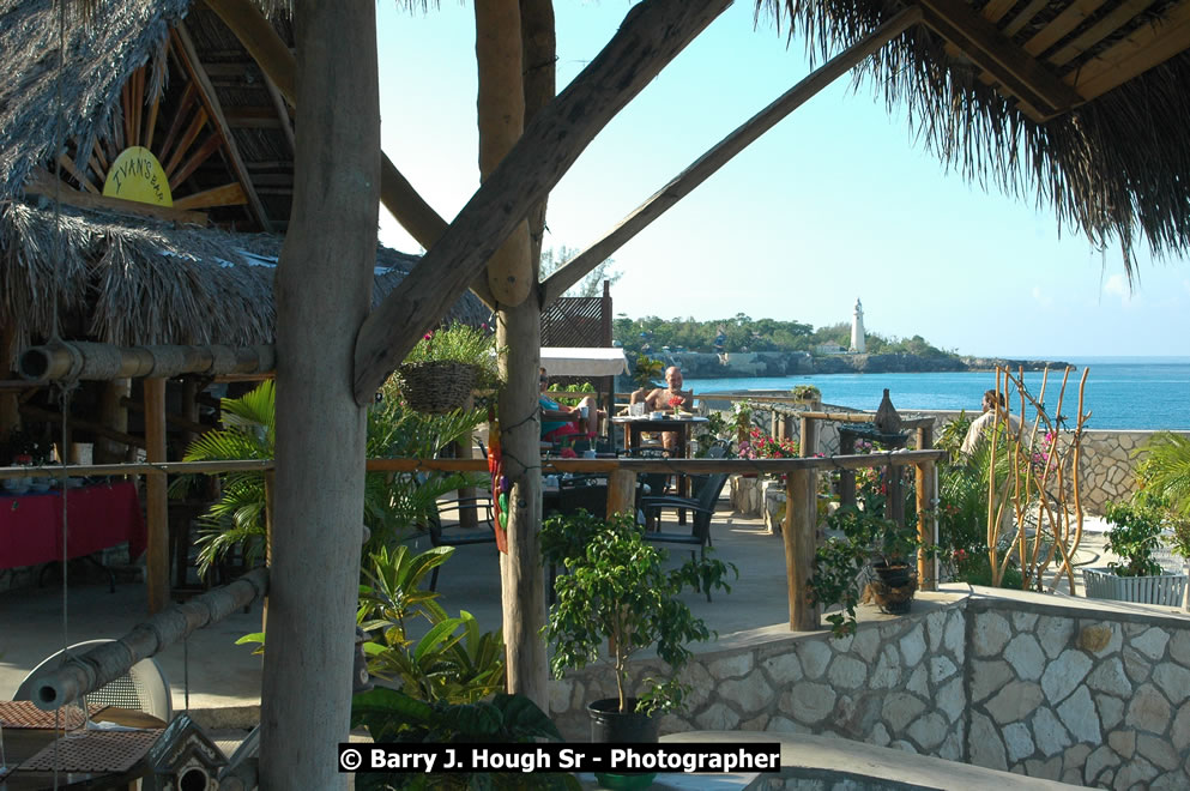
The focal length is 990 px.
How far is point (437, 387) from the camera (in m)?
4.004
